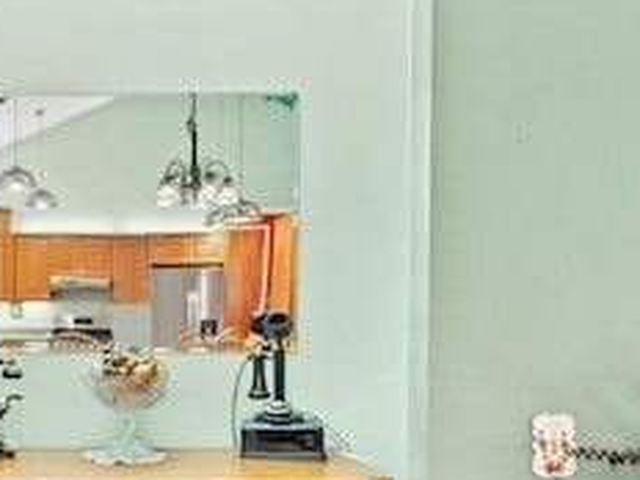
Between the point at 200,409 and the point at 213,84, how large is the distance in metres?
1.01

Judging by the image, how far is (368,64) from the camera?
2.94m

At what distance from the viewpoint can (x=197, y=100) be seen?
285 centimetres

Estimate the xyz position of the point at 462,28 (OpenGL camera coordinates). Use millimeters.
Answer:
(281, 438, -2070)

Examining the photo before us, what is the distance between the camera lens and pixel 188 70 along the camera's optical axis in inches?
112

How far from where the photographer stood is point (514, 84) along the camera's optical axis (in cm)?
209

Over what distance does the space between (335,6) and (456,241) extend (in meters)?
1.17

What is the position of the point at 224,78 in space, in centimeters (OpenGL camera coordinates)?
(-30, 49, -287)

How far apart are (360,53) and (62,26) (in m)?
0.92

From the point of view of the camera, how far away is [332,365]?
288 centimetres

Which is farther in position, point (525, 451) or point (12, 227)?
point (12, 227)

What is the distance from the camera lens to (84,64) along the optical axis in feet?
9.14

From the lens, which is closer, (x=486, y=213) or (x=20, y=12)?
(x=486, y=213)

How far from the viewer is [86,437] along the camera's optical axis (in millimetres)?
2715

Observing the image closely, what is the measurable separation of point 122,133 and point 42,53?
35cm

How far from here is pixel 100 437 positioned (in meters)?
2.73

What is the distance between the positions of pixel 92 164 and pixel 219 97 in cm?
44

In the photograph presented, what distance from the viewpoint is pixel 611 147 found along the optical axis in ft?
6.95

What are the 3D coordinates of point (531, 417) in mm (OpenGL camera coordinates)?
(430, -380, -2042)

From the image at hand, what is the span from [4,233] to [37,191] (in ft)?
0.54
